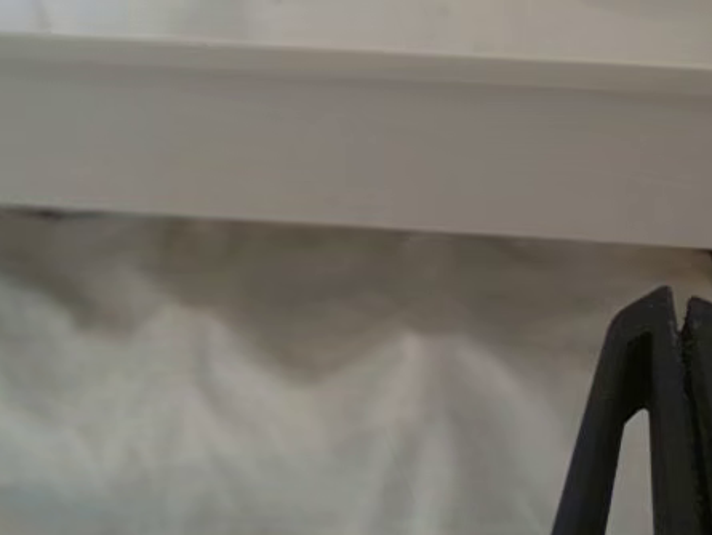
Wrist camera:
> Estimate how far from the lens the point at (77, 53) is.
563 mm
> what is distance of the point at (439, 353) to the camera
772 mm
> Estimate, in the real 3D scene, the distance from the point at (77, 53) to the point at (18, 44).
29 mm
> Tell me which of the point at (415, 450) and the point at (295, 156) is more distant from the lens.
the point at (415, 450)
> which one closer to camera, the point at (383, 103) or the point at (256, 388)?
the point at (383, 103)
